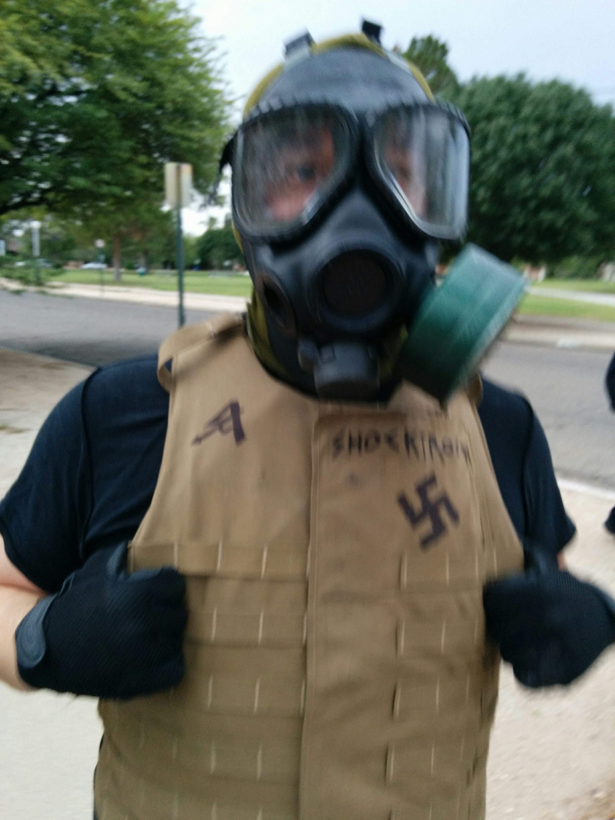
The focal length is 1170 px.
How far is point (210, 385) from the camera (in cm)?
90.0
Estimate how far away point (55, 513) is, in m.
0.88
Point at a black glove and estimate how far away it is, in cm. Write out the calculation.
Location: (106, 631)
Edges: (18, 661), (184, 605)
Apparent size = sqrt((184 - 18)^2 + (661 - 605)^2) = 175 px
Physical size: about 12.5 cm
Distance from the camera = focal length * physical size / apparent size = 1170 * 12.5 / 175 = 83.6 cm
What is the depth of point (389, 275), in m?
0.85
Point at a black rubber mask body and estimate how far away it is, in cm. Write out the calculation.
Location: (343, 248)
Edges: (333, 398), (355, 48)
Apparent size = sqrt((355 - 333)^2 + (398 - 48)^2) = 351 px
Physical size: about 26.0 cm
Distance from the camera = focal length * physical size / apparent size = 1170 * 26.0 / 351 = 86.7 cm
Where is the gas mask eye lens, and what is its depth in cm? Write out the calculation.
Location: (289, 166)
Edges: (244, 229), (333, 107)
Apparent size = sqrt((333 - 244)^2 + (229 - 107)^2) = 151 px
Physical size: about 11.5 cm
Distance from the camera = focal length * physical size / apparent size = 1170 * 11.5 / 151 = 89.1 cm
